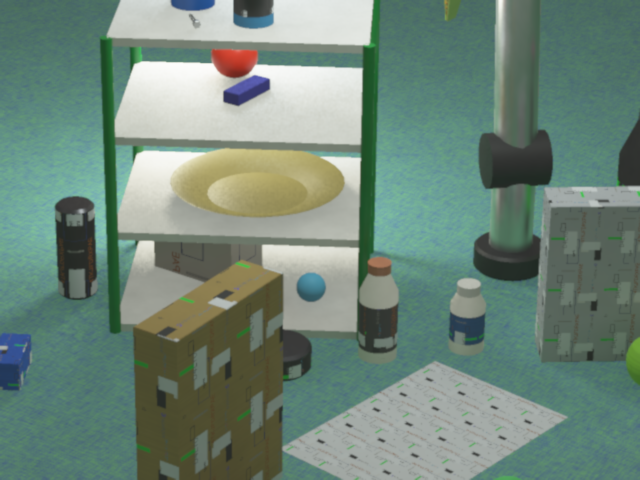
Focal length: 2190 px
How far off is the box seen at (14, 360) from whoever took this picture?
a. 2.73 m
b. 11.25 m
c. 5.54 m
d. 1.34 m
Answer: a
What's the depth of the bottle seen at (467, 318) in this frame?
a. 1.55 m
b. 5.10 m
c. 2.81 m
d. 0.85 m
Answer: c
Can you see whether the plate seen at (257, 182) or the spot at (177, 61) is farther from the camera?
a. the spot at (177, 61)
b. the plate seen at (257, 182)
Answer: a
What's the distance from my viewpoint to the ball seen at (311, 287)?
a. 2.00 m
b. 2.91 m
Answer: b
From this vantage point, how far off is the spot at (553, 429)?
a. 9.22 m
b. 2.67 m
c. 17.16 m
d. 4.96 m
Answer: b
